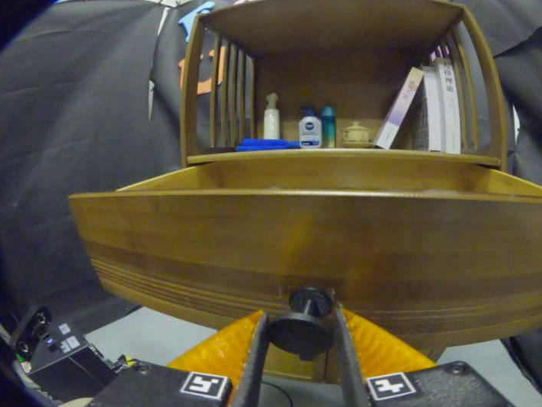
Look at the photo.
(1) What's the length of the vector from the pulled-out brown wooden drawer seen at (346,250) to pixel (139,155) in mm?
Solution: 1200 millimetres.
(2) How far away from the viewer does the pulled-out brown wooden drawer seen at (346,250) sit in mm?
Solution: 131 millimetres.
(3) Of pixel (319,281) and pixel (139,155), which is a longer way from the camera?
Solution: Pixel (139,155).
(4) Of pixel (426,83) and pixel (264,214), which lies nearer to the camera?
Solution: Pixel (264,214).
(5) Say the depth of pixel (124,318). (in mm)
Solution: 897 millimetres.
(6) Between pixel (124,318) and pixel (430,279), how far is it in mm?
Solution: 1272 millimetres.
(7) Checking: how far is pixel (126,309) from my camera right now in mm?
Solution: 967 millimetres.
